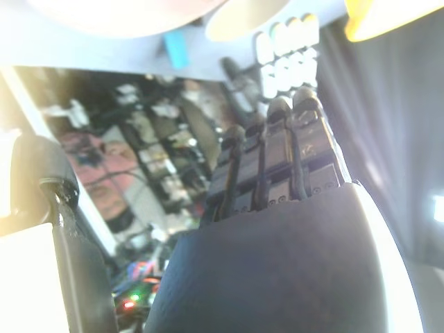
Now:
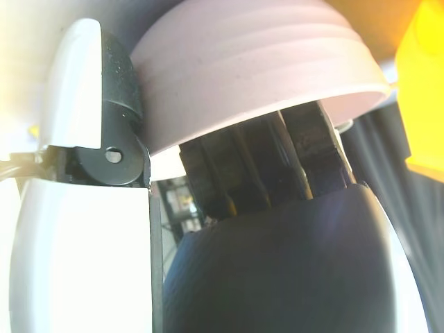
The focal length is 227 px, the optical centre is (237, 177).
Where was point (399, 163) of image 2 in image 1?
[361, 77]
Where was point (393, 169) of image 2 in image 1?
[355, 85]
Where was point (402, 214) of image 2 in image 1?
[365, 129]
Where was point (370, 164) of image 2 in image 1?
[333, 83]
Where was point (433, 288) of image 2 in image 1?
[394, 196]
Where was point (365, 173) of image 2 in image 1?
[329, 93]
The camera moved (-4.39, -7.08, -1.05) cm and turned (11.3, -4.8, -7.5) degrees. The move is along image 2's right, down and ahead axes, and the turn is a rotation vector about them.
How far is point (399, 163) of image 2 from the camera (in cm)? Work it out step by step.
In image 1: (361, 77)
Lens distortion: small
Corrected for the turn = (361, 77) rotated by (-11.3, 4.8, 7.5) degrees = (388, 141)
Parallax in y = 141 − 163 = -22 px
Pixels from centre = 141 − 177 = -36 px
Depth = (focal length × move down − pixels from centre × move ahead) / parallax = (227 × (-7.08) − (-36) × (-1.05)) / (-22) = (-1607.16 − 37.8) / (-22) = -1644.96 / (-22) = 74.8 cm
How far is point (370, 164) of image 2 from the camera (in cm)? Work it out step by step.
In image 1: (333, 83)
Lens distortion: small
Corrected for the turn = (333, 83) rotated by (-11.3, 4.8, 7.5) degrees = (359, 143)
Parallax in y = 143 − 164 = -21 px
Pixels from centre = 143 − 177 = -34 px
Depth = (focal length × move down − pixels from centre × move ahead) / parallax = (227 × (-7.08) − (-34) × (-1.05)) / (-21) = (-1607.16 − 35.7) / (-21) = -1642.86 / (-21) = 78.2 cm
